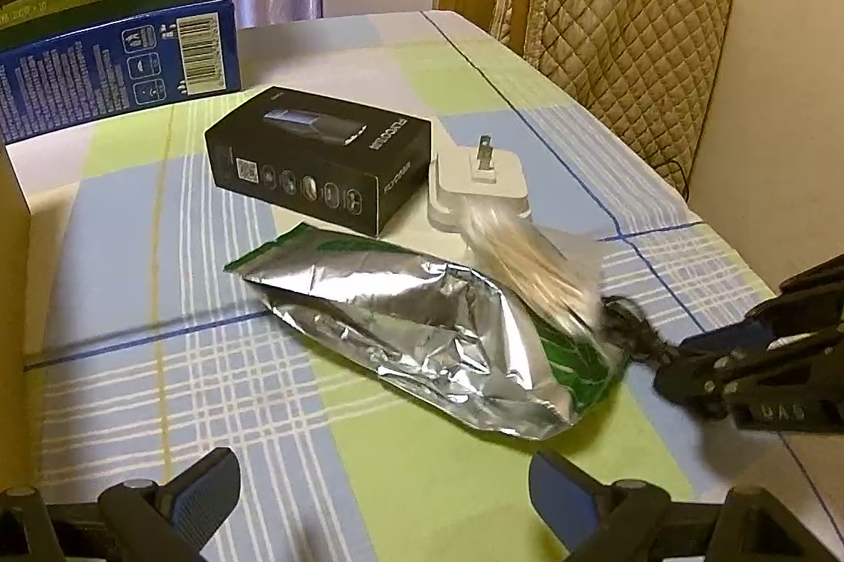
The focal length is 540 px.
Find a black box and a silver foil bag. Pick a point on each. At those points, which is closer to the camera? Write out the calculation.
Black box: pixel (337, 161), depth ~ 29.7 cm
Silver foil bag: pixel (430, 325), depth ~ 23.9 cm
Comparison: 23.9 < 29.7
Closer: silver foil bag
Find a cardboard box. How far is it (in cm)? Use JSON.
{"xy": [148, 60], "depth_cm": 39.2}
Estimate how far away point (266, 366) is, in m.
0.257
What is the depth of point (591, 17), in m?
0.598
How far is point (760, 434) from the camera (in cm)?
23.3
